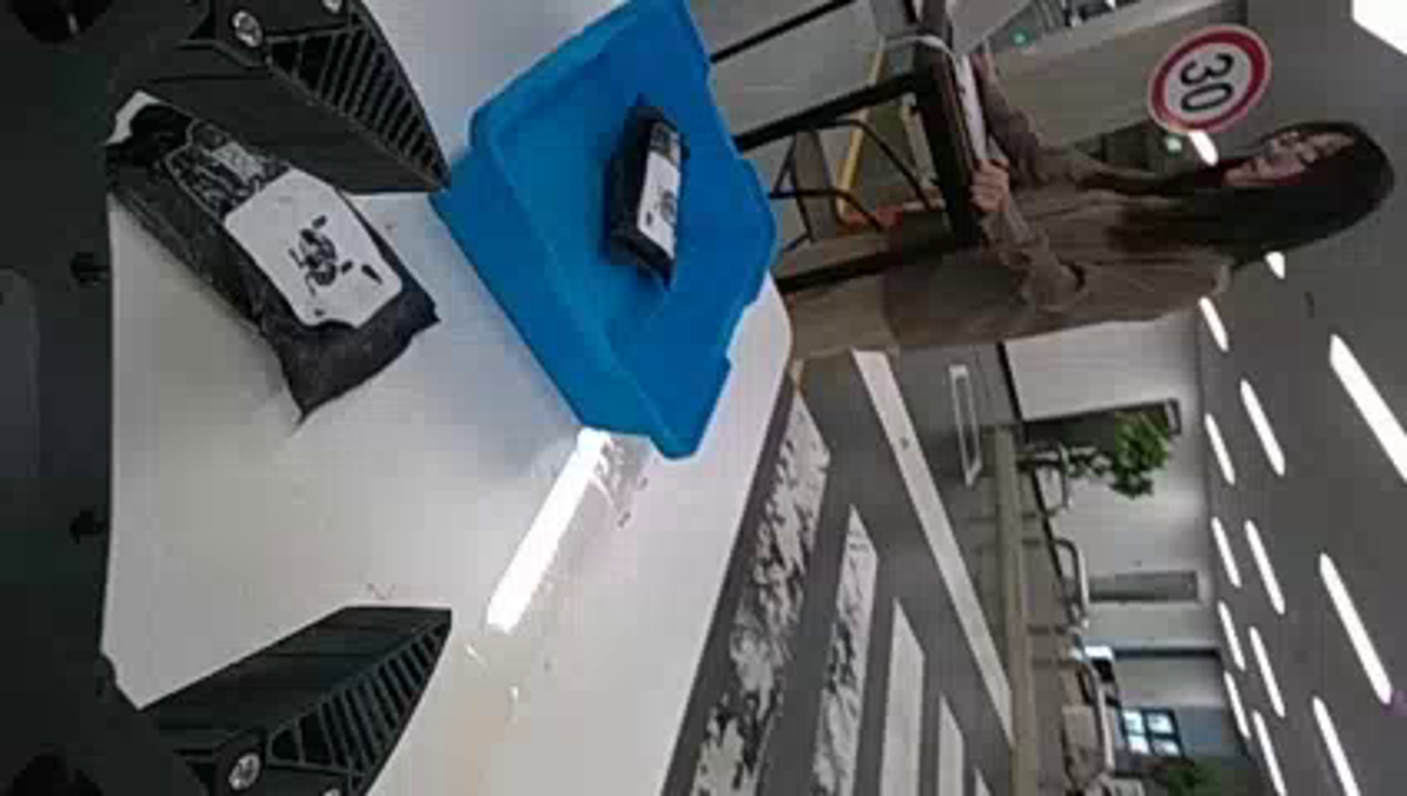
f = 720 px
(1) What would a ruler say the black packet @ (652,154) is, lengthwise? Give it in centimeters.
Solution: 12.9 cm
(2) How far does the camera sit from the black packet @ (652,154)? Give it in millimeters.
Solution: 558 mm
